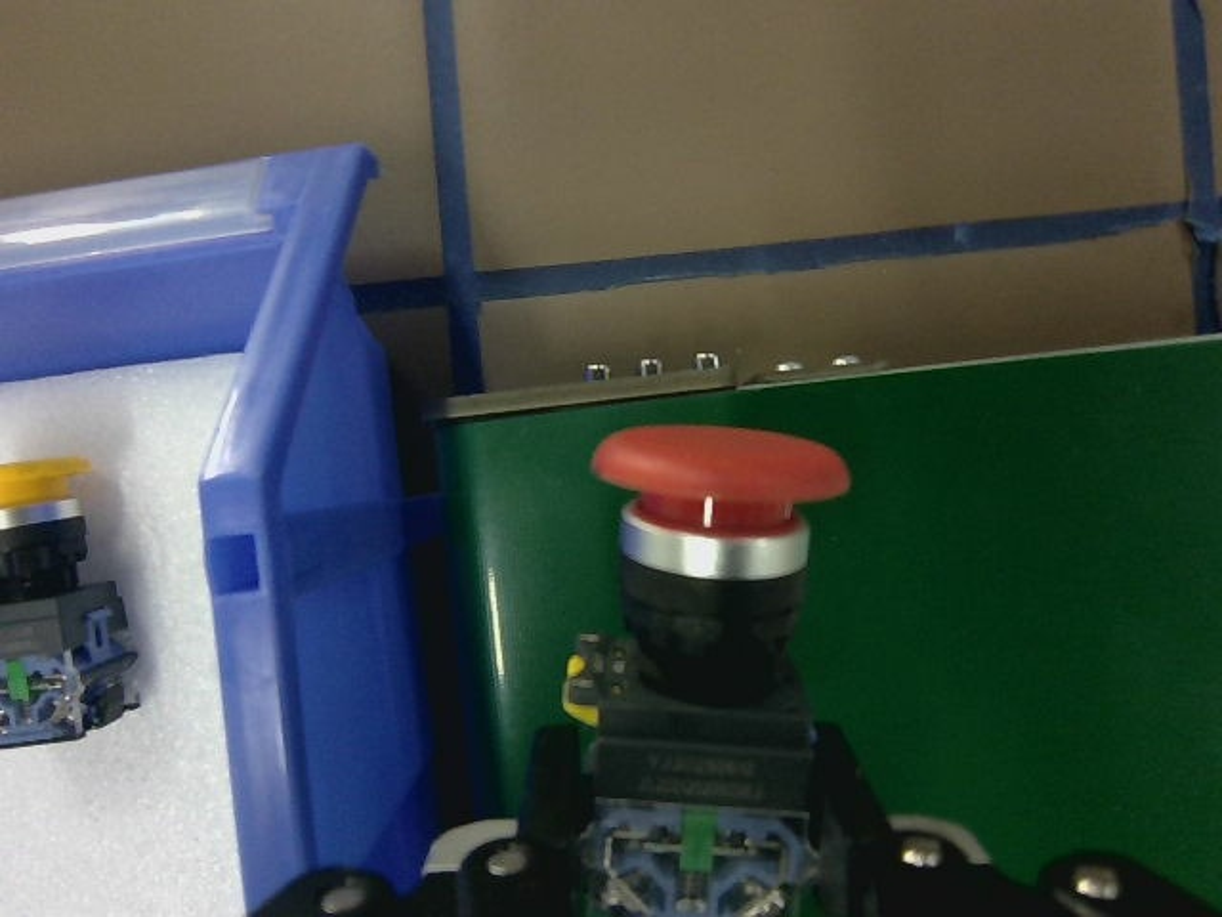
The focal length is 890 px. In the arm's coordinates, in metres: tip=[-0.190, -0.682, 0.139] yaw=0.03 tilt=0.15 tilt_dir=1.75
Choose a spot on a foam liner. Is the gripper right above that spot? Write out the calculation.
Foam liner: pixel (121, 812)
Going straight down, the gripper lands at: (685, 779)
Offset right in the picture ≈ -0.169 m
Offset up in the picture ≈ -0.043 m
Picture right, in the arm's axes = (cos(yaw), sin(yaw)) = (cos(0.03), sin(0.03)) = (1.000, 0.030)
Picture up, in the arm's axes = (-sin(yaw), cos(yaw)) = (-0.030, 1.000)
Move = offset right · picture right + offset up · picture up = -0.169 · (1.000, 0.030) + (-0.043) · (-0.030, 1.000) = (-0.168, -0.048) m
New position = tip + move = (-0.190, -0.682) + (-0.168, -0.048) = (-0.358, -0.730) m
Distance to move = √((-0.168)² + (-0.048)²) = 0.175 m
Lined up (within 0.02 m)? 0.175 ≥ 0.02, so no
